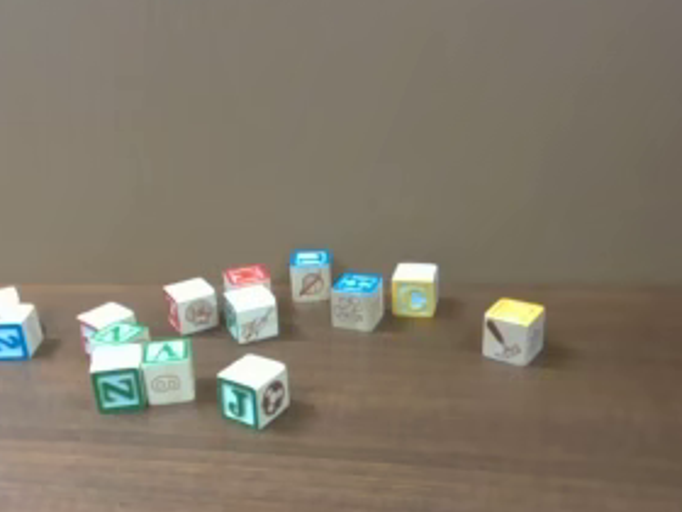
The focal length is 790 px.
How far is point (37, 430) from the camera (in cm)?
48.3
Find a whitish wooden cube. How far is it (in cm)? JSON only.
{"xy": [252, 384], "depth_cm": 45.5}
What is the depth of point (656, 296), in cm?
57.3
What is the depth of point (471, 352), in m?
0.52
